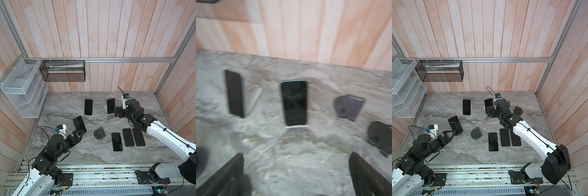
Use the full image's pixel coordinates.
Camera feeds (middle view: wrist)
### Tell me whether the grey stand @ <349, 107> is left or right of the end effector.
Easy: right.

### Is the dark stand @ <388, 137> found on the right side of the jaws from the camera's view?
yep

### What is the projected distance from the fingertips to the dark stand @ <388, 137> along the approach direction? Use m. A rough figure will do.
That'd be 0.14 metres.

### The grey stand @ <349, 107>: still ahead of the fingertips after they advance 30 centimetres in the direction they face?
nope

